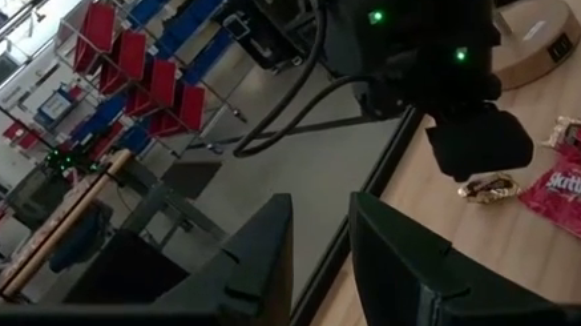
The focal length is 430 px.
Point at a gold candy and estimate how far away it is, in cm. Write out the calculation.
Location: (492, 188)
Edges: (462, 196), (513, 182)
Span in pixels = √((513 − 462)² + (196 − 182)²) = 53 px
Physical span ≈ 5.1 cm
Depth = focal length × physical span ÷ span in pixels = 430 × 5.1 ÷ 53 = 41.4 cm
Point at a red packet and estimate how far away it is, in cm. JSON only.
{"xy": [575, 194], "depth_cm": 35.6}
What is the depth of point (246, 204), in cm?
294.5
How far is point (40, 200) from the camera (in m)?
3.382
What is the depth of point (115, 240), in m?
2.363
